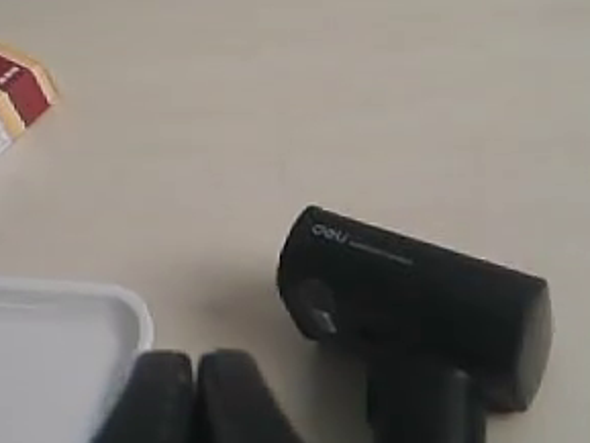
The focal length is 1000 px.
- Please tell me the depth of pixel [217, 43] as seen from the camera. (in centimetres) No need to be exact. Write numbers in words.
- Fifty-seven centimetres
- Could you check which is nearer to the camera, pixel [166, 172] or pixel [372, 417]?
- Pixel [372, 417]
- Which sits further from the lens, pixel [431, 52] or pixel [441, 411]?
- Pixel [431, 52]
